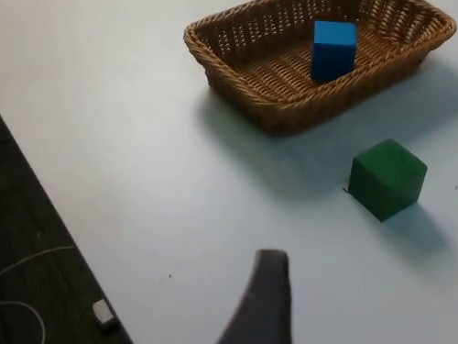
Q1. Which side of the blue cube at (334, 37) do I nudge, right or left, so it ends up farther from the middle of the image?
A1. left

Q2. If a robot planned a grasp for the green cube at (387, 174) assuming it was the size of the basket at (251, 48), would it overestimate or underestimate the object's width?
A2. overestimate

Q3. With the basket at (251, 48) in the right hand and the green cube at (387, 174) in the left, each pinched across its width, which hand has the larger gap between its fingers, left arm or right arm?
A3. right arm

